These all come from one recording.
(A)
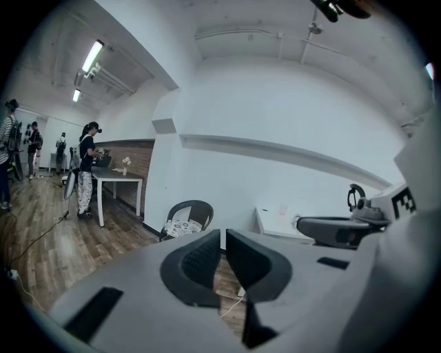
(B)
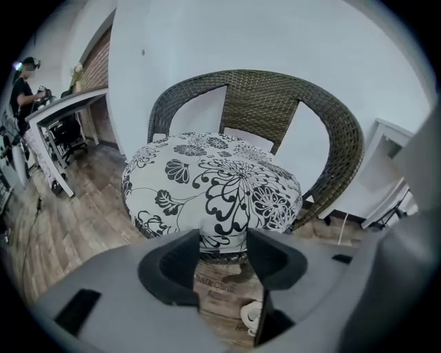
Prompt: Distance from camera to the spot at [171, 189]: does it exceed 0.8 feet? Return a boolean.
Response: False

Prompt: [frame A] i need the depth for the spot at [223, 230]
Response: I'd say 4.1 feet.

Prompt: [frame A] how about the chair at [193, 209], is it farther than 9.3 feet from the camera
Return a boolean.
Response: False

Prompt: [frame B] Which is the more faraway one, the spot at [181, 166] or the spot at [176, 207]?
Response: That's the spot at [181, 166].

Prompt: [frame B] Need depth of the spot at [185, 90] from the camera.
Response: It's about 1.0 feet away.

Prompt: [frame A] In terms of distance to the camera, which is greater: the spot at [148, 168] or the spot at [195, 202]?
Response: That would be the spot at [148, 168].

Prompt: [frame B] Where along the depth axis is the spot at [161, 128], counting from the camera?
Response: It's 1.0 feet away.

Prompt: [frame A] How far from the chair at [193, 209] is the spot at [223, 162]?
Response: Around 2.3 feet.

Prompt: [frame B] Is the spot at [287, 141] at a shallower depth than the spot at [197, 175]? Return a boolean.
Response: False

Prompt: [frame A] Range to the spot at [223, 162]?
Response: About 4.2 feet.

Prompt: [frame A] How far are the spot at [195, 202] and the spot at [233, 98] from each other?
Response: It comes to 4.7 feet.

